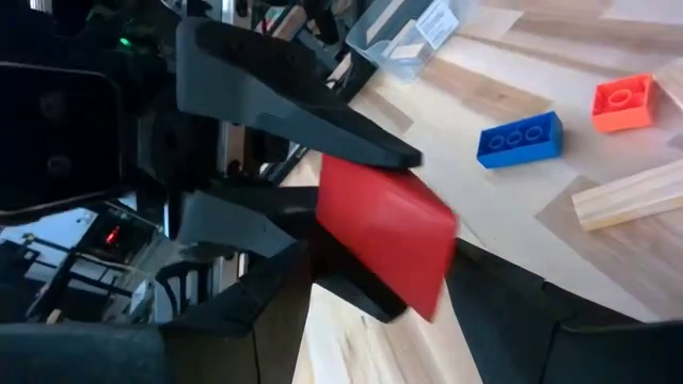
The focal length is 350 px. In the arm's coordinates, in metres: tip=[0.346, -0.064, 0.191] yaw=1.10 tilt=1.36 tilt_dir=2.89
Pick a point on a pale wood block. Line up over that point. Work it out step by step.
Pale wood block: at (644, 195)
Where the gripper would land: (376, 256)
Error right in the picture ≈ 0.086 m
Error up in the picture ≈ 0.091 m
Picture right, in the arm's axes = (cos(yaw), sin(yaw)) = (cos(1.10), sin(1.10)) = (0.454, 0.891)
Picture up, in the arm's axes = (-sin(yaw), cos(yaw)) = (-0.891, 0.454)
Move = error right * picture right + error up * picture up = 0.086 * (0.454, 0.891) + 0.091 * (-0.891, 0.454) = (-0.042, 0.118) m
New position = tip + move = (0.346, -0.064) + (-0.042, 0.118) = (0.304, 0.054) m
Distance to move = sqrt((-0.042)^2 + 0.118^2) = 0.125 m
Lined up to begin with (within 0.02 m)? 0.125 >= 0.02, so no
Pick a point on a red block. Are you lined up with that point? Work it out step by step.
Red block: at (382, 213)
Where the gripper would land: (376, 256)
Error right in the picture ≈ 0.014 m
Error up in the picture ≈ -0.001 m
Picture right, in the arm's axes = (cos(yaw), sin(yaw)) = (cos(1.10), sin(1.10)) = (0.454, 0.891)
Picture up, in the arm's axes = (-sin(yaw), cos(yaw)) = (-0.891, 0.454)
Move = error right * picture right + error up * picture up = 0.014 * (0.454, 0.891) + (-0.001) * (-0.891, 0.454) = (0.007, 0.012) m
New position = tip + move = (0.346, -0.064) + (0.007, 0.012) = (0.353, -0.052) m
Distance to move = sqrt(0.007^2 + 0.012^2) = 0.014 m
Lined up (within 0.02 m)? 0.014 < 0.02, so yes
